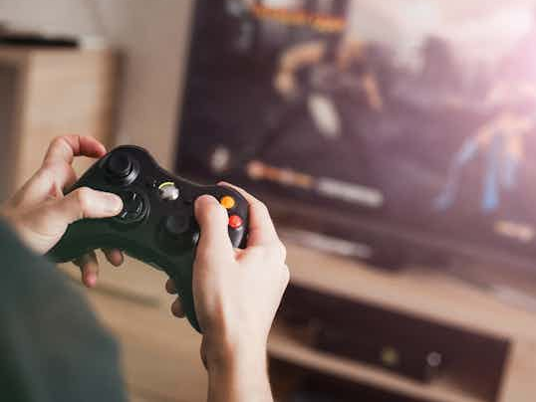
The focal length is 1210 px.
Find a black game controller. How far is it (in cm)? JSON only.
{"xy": [150, 217], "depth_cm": 90.7}
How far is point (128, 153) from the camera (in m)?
0.937
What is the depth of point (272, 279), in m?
0.838
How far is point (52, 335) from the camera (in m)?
0.546
